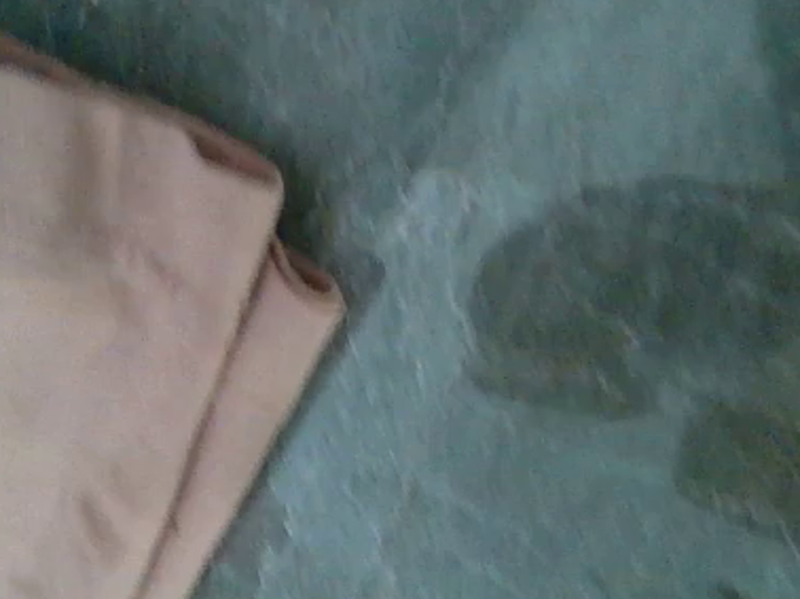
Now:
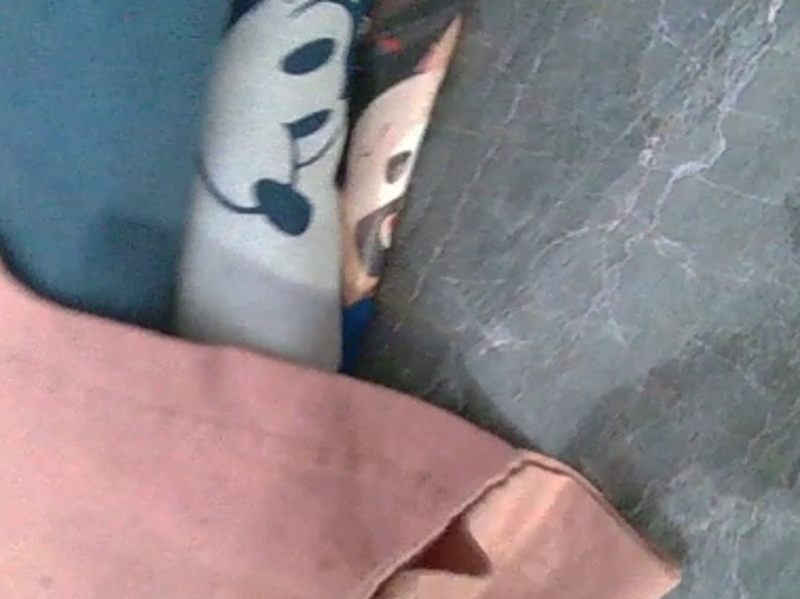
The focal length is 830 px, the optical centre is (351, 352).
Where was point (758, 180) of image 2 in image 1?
out of view
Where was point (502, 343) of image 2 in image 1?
out of view
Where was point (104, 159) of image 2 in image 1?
out of view
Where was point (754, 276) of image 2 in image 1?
out of view
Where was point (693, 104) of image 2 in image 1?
out of view
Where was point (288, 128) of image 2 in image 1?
out of view
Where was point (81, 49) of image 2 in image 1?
out of view
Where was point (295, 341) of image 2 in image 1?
out of view
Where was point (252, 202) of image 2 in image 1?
out of view
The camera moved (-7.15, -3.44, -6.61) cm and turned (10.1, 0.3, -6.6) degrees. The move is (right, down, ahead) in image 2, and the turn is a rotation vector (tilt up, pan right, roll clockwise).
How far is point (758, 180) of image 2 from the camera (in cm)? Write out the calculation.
In image 1: out of view, so can't triangulate
Estimated depth ≈ 17.0 cm
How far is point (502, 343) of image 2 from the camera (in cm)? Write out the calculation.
In image 1: out of view, so can't triangulate
Estimated depth ≈ 20.3 cm
